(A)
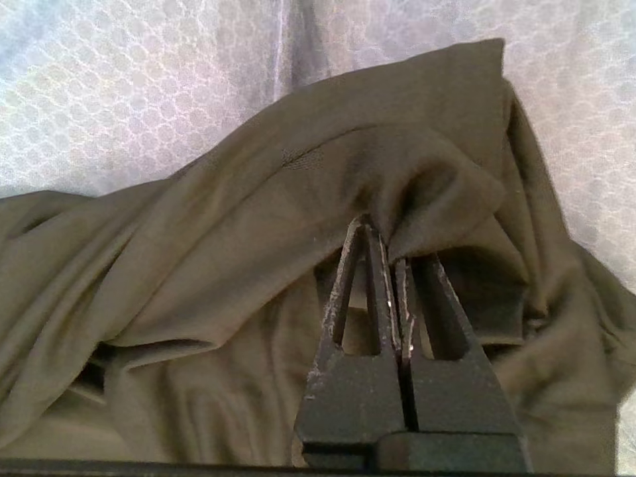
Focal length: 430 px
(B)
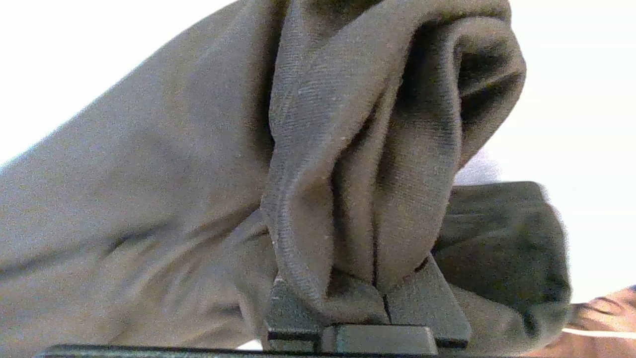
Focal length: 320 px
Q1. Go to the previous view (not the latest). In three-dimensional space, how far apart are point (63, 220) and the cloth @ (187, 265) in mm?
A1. 57

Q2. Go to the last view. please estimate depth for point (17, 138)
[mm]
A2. 167

